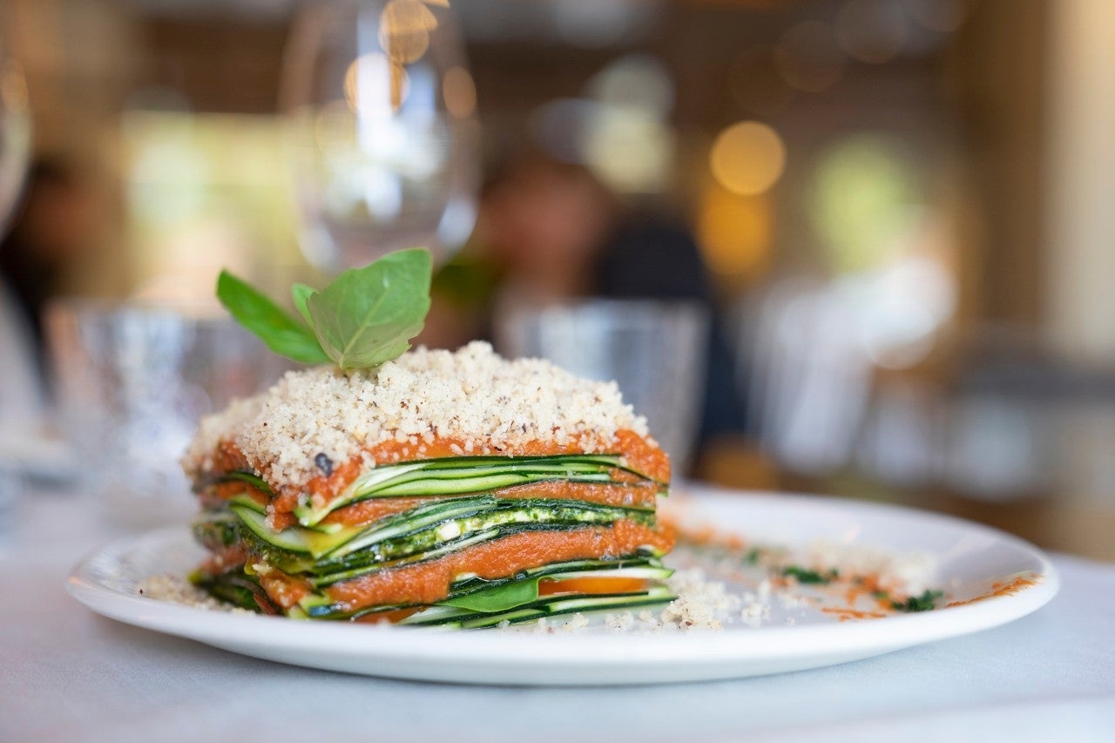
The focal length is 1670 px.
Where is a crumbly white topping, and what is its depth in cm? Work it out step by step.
Position in the image: (414, 412)
Edge pixels: (199, 428), (618, 395)
Size in pixels = √((618 − 199)² + (428 − 395)²) = 420 px
Physical size ≈ 10.8 cm
Depth = focal length × physical size ÷ size in pixels = 1670 × 10.8 ÷ 420 = 42.9 cm
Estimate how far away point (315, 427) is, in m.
0.414
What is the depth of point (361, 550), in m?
0.407
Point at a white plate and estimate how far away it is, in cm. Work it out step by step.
Position in the image: (610, 650)
Edge pixels: (75, 596), (1051, 583)
Size in pixels = √((1051 − 75)² + (596 − 583)²) = 976 px
Physical size ≈ 22.3 cm
Depth = focal length × physical size ÷ size in pixels = 1670 × 22.3 ÷ 976 = 38.2 cm
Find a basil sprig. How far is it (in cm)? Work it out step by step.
Position in the image: (341, 313)
Edge pixels: (241, 324), (429, 301)
Size in pixels = √((429 − 241)² + (324 − 301)²) = 189 px
Physical size ≈ 4.8 cm
Depth = focal length × physical size ÷ size in pixels = 1670 × 4.8 ÷ 189 = 42.4 cm
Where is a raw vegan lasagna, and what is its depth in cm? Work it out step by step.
Position in the image: (432, 493)
Edge pixels: (198, 493), (662, 493)
Size in pixels = 662 − 198 = 464 px
Physical size ≈ 11.9 cm
Depth = focal length × physical size ÷ size in pixels = 1670 × 11.9 ÷ 464 = 42.8 cm
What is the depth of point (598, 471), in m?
0.445
